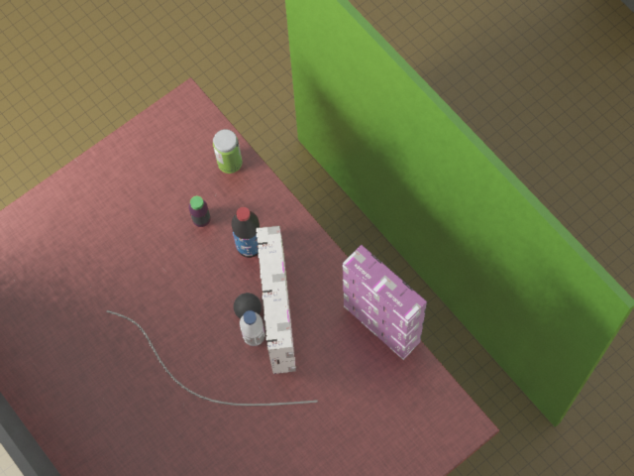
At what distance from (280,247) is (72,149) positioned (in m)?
1.424

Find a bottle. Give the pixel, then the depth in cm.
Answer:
[246, 232], 292.4 cm

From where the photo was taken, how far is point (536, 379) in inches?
139.38

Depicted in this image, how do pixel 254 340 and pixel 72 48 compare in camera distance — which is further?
pixel 72 48

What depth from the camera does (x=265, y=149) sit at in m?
4.041

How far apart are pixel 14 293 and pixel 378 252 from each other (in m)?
1.259

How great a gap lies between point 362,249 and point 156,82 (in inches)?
63.70

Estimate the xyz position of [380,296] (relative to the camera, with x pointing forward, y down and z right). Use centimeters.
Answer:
(270.6, 12.4, 13.7)

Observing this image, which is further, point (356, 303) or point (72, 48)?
point (72, 48)

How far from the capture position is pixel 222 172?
314.8 centimetres

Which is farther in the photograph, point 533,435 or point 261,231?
point 533,435

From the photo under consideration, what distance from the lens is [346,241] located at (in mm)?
3916

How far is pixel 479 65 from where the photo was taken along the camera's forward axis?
4.133 m

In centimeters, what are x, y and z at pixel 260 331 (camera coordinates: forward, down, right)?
(290.6, 21.5, -13.1)

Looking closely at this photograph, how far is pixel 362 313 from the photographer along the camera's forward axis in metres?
2.930

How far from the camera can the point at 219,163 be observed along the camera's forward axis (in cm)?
310.5

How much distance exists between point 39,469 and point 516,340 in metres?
1.524

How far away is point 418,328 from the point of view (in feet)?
9.310
